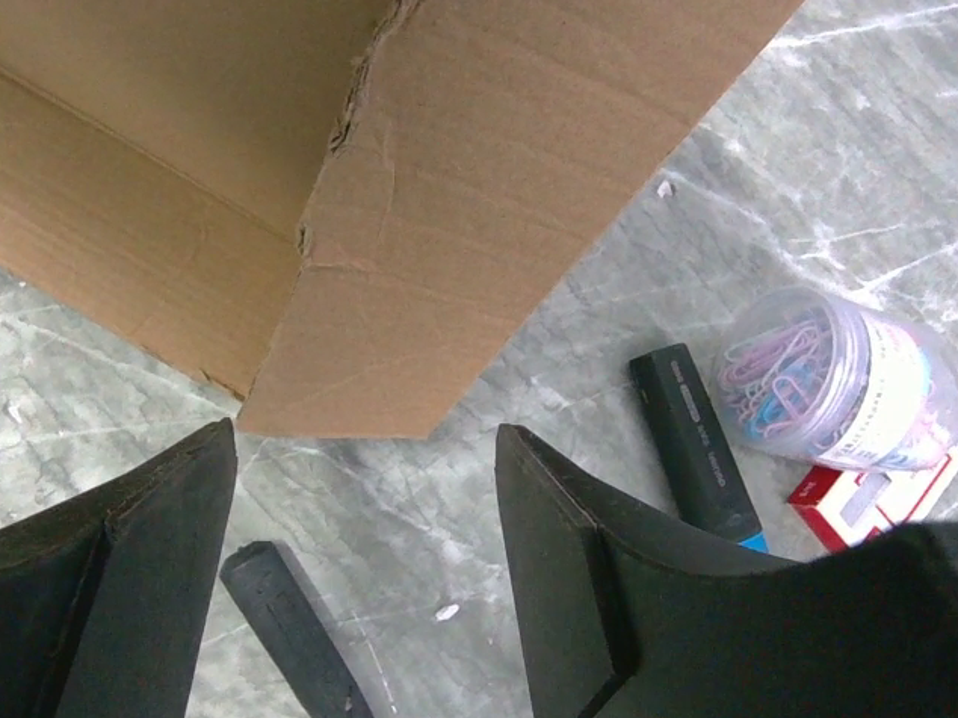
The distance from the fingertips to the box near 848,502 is 207 mm.
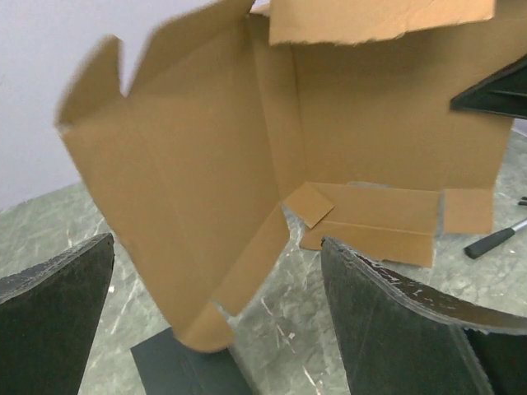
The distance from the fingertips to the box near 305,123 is 360 mm.
